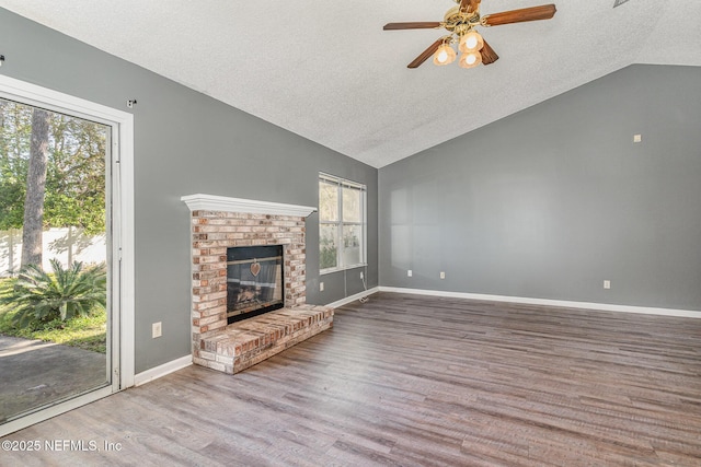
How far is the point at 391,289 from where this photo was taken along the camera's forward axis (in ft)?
21.3

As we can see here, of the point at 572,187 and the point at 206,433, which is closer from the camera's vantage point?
the point at 206,433

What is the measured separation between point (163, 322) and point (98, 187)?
116 centimetres

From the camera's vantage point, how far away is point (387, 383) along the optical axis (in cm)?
256

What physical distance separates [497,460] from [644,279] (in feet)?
15.0

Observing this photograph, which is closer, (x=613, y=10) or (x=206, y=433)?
(x=206, y=433)

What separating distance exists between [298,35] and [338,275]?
3.49m

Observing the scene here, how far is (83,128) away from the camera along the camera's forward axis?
2.37 m

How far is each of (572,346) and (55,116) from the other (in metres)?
4.80

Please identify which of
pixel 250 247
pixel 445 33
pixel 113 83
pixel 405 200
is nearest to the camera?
pixel 113 83

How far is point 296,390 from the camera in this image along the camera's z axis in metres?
2.44

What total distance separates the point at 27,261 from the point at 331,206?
367 cm

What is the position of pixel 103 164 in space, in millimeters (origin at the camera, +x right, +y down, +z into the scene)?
(-1841, -514, 2471)

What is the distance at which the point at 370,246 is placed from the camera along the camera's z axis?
6.31 m

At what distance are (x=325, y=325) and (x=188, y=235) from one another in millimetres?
1840

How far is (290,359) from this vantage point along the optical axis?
9.96 feet

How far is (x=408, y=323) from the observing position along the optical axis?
4266 millimetres

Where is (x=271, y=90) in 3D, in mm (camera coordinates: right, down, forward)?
(-787, -1422, 3285)

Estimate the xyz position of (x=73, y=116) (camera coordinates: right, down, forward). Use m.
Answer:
(-1.92, -0.81, 2.30)

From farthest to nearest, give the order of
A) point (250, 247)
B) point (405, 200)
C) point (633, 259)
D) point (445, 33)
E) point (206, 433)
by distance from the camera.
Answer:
point (405, 200) → point (633, 259) → point (250, 247) → point (445, 33) → point (206, 433)

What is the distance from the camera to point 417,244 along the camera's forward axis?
20.4 feet

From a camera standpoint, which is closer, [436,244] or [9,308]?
[9,308]

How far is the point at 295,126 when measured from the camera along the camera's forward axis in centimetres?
414
